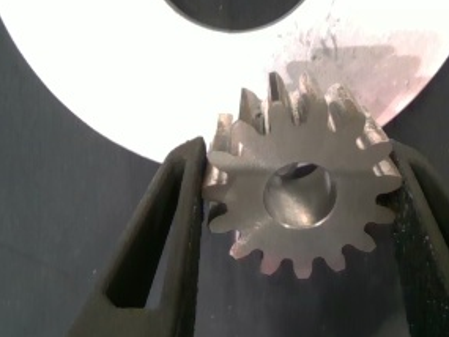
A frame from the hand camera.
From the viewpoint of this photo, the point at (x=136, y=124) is 16.1 centimetres away.
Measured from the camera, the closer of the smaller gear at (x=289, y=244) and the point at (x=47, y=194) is the smaller gear at (x=289, y=244).
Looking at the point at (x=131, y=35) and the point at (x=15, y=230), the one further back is the point at (x=15, y=230).
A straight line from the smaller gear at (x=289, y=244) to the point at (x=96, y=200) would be 8.9 centimetres long.
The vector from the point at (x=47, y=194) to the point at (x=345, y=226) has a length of 11.1 centimetres.
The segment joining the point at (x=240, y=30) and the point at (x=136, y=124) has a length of 4.3 centimetres.
